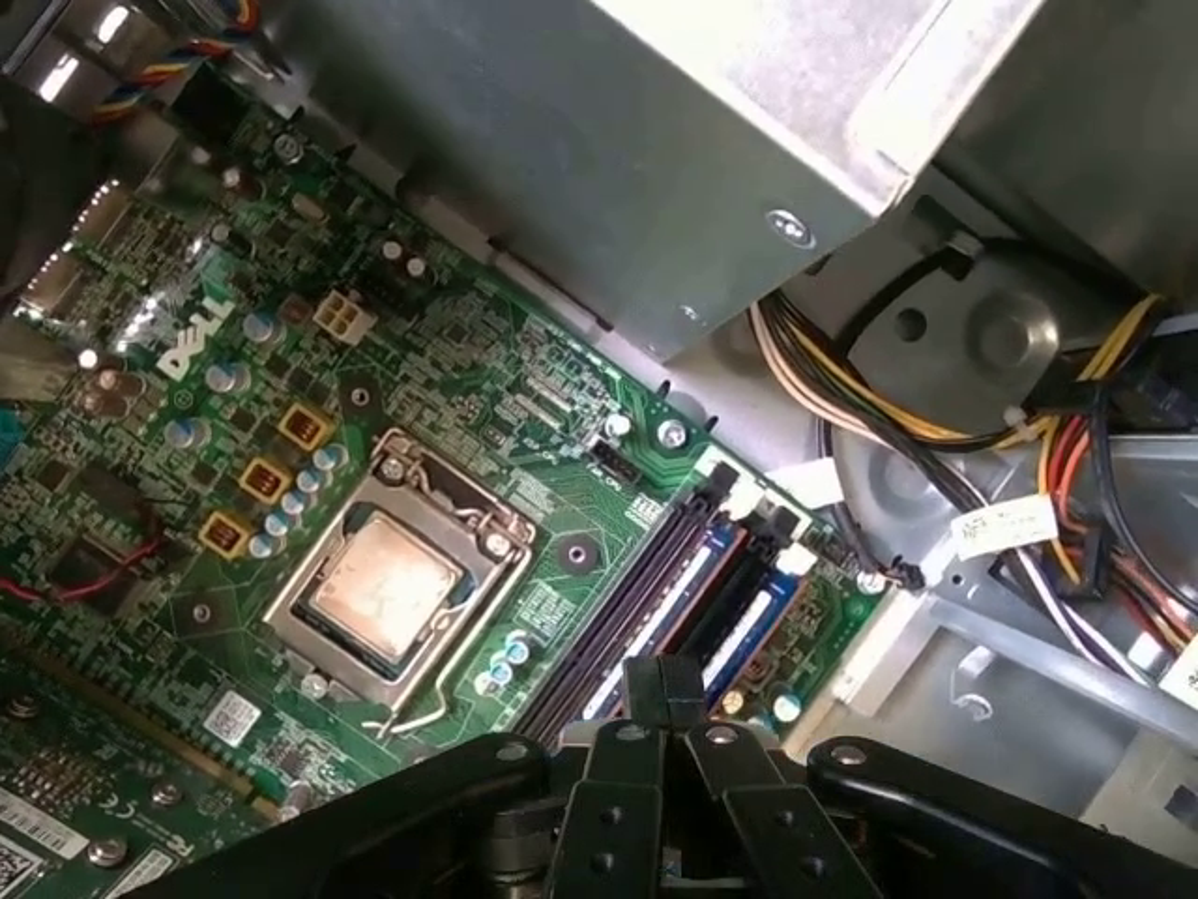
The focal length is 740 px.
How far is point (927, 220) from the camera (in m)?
0.221
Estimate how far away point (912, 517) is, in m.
0.226
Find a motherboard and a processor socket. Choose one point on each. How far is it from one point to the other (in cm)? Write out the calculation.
Motherboard: at (343, 523), depth ≈ 20.2 cm
Processor socket: at (414, 566), depth ≈ 20.3 cm
Difference in the image plane ≈ 2.3 cm
Depth difference = 20.3 - 20.2 = 0.1 cm
Distance = sqrt(difference in the image plane^2 + depth difference^2) = sqrt(2.3^2 + 0.1^2) = 2.3 cm
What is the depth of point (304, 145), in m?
0.202
